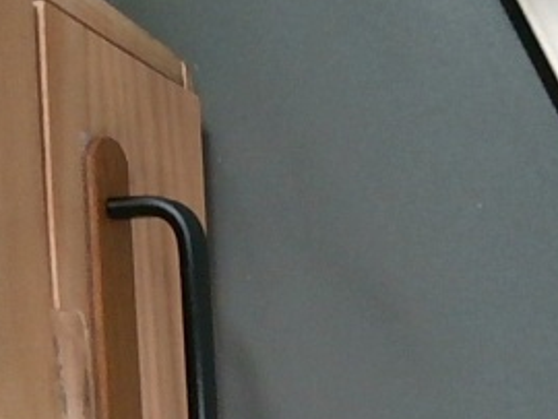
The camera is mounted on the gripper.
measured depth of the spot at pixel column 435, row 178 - 377mm
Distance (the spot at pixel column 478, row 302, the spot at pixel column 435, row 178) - 61mm
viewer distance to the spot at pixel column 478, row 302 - 370mm
